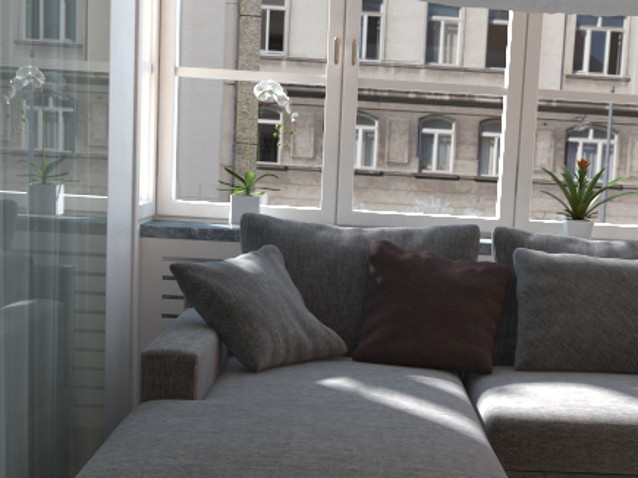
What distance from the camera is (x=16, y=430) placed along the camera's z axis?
3.06 meters

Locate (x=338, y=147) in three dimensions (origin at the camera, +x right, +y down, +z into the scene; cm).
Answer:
(8, -35, 503)

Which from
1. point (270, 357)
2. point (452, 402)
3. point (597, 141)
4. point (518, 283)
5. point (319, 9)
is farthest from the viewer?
point (319, 9)

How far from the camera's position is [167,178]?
505 cm

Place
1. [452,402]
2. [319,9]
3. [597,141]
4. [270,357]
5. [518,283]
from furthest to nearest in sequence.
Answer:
[319,9]
[597,141]
[518,283]
[270,357]
[452,402]

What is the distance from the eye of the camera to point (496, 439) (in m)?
3.55

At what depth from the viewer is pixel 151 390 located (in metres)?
3.52

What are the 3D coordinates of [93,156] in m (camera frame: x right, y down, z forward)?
(-0.65, -0.23, 3.87)

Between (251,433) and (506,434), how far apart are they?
84 centimetres

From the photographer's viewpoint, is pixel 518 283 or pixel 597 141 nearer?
pixel 518 283

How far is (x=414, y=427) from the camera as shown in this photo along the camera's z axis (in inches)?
127

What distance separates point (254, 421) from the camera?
10.5 feet

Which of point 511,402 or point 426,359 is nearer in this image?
point 511,402

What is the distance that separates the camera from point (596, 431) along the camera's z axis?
3.54m

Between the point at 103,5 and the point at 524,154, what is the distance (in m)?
1.80

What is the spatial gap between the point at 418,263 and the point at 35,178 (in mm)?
1513

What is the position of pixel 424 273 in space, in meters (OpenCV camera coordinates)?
(0.35, 0.11, 4.27)

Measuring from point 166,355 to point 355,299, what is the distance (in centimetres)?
98

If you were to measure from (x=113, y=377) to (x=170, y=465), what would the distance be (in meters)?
1.58

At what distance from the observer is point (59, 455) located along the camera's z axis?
3.52 meters

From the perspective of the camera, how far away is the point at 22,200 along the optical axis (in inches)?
121

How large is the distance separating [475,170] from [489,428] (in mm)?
56350
